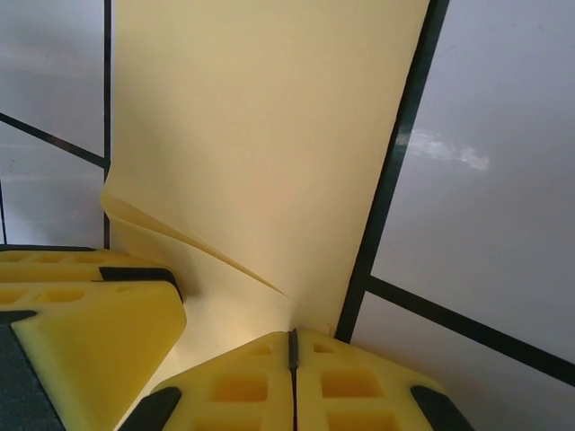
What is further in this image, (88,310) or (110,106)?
(110,106)

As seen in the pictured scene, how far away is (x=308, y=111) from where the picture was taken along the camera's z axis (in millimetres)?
79

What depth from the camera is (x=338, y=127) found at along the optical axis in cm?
7.6

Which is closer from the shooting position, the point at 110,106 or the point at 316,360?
the point at 316,360

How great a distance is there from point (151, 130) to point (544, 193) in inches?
4.00

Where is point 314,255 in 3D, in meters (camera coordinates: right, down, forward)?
(0.007, 0.009, 0.085)

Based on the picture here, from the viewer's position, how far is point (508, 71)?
0.06m

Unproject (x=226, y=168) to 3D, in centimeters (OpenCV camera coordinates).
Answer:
(-1.6, -1.4, 9.6)

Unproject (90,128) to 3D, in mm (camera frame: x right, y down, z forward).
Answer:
(-72, -33, 128)

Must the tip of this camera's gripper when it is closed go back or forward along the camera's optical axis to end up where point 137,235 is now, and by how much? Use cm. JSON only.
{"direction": "forward", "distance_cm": 3.1}

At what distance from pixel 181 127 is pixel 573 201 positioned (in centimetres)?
9.2

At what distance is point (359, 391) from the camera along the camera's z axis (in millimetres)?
71

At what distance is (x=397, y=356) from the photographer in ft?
0.26

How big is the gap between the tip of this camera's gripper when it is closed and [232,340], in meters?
0.02

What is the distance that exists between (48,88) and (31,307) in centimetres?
10.2

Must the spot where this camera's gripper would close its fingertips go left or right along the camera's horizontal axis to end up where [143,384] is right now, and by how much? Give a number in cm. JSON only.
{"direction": "left", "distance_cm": 4.0}

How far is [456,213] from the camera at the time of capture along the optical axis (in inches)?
2.60

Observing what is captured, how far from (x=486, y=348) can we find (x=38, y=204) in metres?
0.19

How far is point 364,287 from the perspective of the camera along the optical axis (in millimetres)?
80

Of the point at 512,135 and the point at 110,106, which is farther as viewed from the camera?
the point at 110,106

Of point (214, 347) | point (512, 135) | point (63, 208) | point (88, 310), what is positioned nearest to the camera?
point (512, 135)

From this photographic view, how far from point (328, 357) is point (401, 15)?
0.07 m

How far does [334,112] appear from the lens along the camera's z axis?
0.07m

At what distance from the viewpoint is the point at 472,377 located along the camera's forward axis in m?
0.07

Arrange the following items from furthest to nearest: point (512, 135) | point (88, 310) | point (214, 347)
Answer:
point (214, 347) > point (88, 310) > point (512, 135)

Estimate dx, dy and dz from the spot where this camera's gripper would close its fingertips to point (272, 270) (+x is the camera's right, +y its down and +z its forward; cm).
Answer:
(-0.6, -2.1, 0.1)

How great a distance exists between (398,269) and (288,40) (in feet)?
0.18
